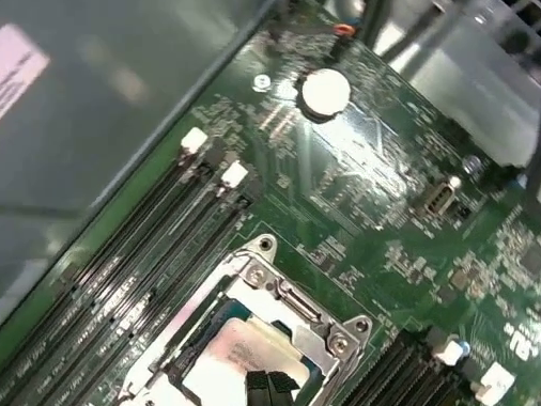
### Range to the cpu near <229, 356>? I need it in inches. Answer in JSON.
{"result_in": 6.7}

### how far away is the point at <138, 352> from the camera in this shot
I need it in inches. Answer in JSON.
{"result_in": 6.8}

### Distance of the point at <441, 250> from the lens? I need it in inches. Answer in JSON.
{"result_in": 7.6}

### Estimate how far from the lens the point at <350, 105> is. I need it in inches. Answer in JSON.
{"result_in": 7.5}

